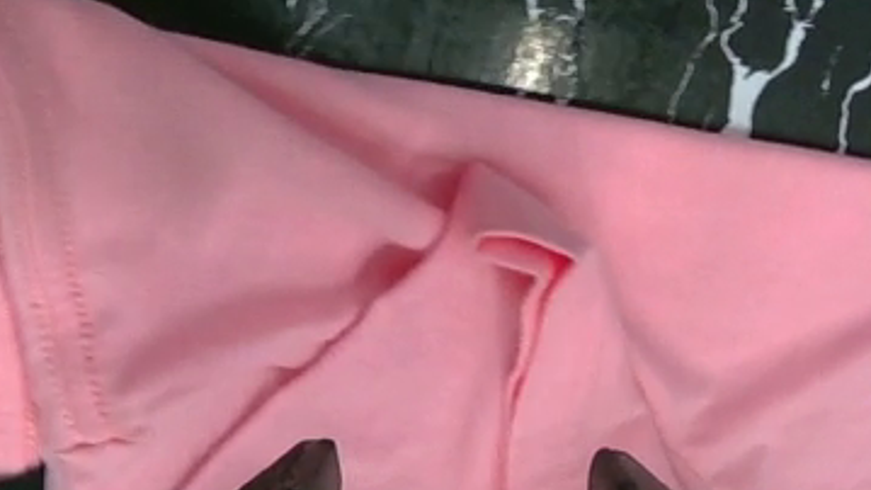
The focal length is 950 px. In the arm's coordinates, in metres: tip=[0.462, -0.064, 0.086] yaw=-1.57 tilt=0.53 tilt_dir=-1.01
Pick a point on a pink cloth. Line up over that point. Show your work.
Pink cloth: at (161, 255)
Where the gripper would land: (334, 280)
Offset right in the image: about -0.033 m
Offset up in the image: about 0.013 m
Image right, in the arm's axes = (cos(yaw), sin(yaw)) = (cos(-1.57), sin(-1.57)) = (0.001, -1.000)
Image up, in the arm's axes = (-sin(yaw), cos(yaw)) = (1.000, 0.001)
Move = offset right * image right + offset up * image up = -0.033 * (0.001, -1.000) + 0.013 * (1.000, 0.001) = (0.013, 0.033) m
New position = tip + move = (0.462, -0.064) + (0.013, 0.033) = (0.475, -0.031) m
Length of the move = sqrt(0.013^2 + 0.033^2) = 0.035 m
Lined up before the move (within 0.02 m)? 0.035 >= 0.02, so no
